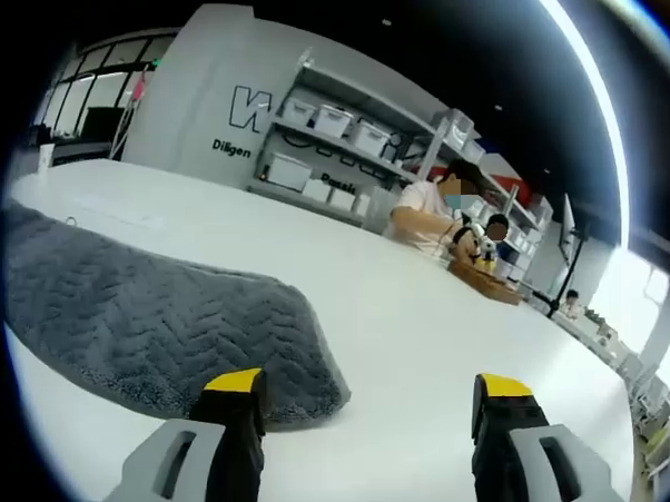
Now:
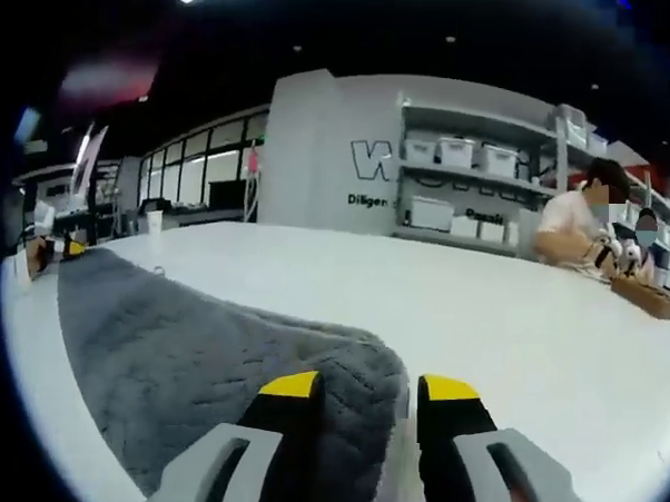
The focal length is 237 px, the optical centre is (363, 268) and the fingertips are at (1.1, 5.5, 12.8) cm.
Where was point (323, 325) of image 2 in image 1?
[242, 273]
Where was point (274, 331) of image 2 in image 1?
[213, 279]
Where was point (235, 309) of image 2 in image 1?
[171, 262]
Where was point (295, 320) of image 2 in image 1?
[221, 269]
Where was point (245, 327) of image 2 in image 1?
[190, 277]
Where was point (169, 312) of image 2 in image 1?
[118, 267]
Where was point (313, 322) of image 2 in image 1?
[234, 270]
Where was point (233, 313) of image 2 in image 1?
[174, 265]
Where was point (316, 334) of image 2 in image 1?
[241, 279]
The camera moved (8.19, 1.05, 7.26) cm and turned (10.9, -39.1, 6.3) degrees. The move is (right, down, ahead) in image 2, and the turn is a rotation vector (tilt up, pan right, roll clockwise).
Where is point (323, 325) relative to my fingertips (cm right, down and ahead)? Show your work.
In image 1: (242, 273)
Lens distortion: too large to triangulate
Depth by eye: about 18.4 cm
Right of the camera: about -3.2 cm
Down from the camera: about 4.6 cm
From the fingertips = (right, down, depth) - fingertips = (-3.2, 4.6, 18.4) - (1.1, 5.5, 12.8) = (-4.3, -0.9, 5.6) cm
Is that point where the fingertips would close? no
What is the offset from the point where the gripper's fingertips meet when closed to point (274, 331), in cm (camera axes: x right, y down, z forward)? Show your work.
In image 1: (213, 279)
Lens distortion: too large to triangulate
Depth by eye: about 16.2 cm
Right of the camera: about -6.6 cm
Down from the camera: about 4.6 cm
From the fingertips = (right, down, depth) - fingertips = (-6.6, 4.6, 16.2) - (1.1, 5.5, 12.8) = (-7.7, -0.9, 3.4) cm
Is that point where the fingertips would close? no
